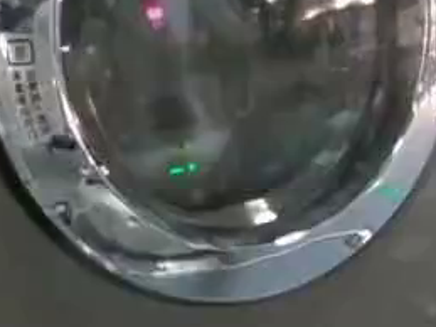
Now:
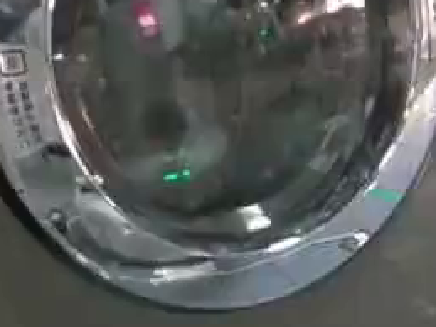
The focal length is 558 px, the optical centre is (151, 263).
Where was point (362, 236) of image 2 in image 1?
[366, 233]
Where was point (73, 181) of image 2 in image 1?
[79, 173]
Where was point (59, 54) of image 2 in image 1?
[67, 46]
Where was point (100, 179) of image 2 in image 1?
[106, 171]
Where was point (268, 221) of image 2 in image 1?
[274, 216]
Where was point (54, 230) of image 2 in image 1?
[60, 221]
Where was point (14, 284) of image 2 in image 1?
[19, 274]
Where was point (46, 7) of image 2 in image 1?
out of view
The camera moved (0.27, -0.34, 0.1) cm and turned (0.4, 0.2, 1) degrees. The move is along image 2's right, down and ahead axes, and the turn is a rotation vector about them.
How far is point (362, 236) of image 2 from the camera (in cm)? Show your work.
Match in image 1: (366, 233)
Lens distortion: small
Corrected for the turn = (366, 233) rotated by (-0.4, -0.2, -1) degrees = (363, 233)
Parallax in y = 233 - 236 = -3 px, too small to triangulate
Depth ≈ 66.2 cm
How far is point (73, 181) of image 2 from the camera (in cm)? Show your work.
Match in image 1: (79, 173)
Lens distortion: small
Corrected for the turn = (79, 173) rotated by (-0.4, -0.2, -1) degrees = (76, 178)
Parallax in x = 76 - 73 = 3 px, too small to triangulate
Depth ≈ 53.6 cm
